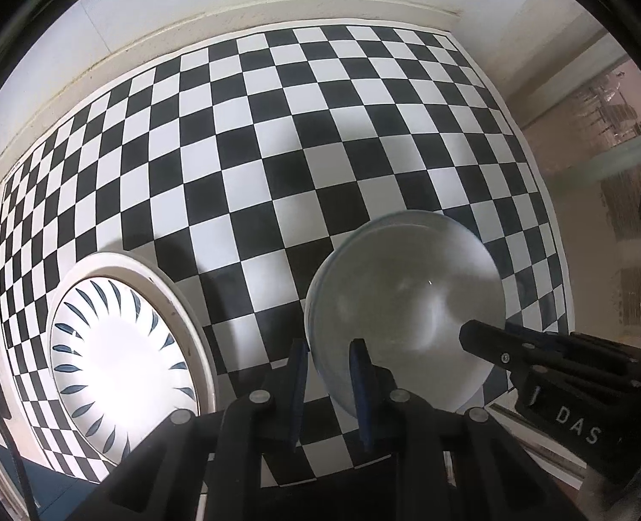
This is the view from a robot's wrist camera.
How far is pixel [476, 171] from where the picture was taken? (in metres) Answer: 0.244 meters
which is nearer, pixel [154, 390] or pixel [507, 159] Answer: pixel [154, 390]
Please tell me the depth of pixel [312, 158] as seen from the camera. (in metres) Answer: 0.226 meters
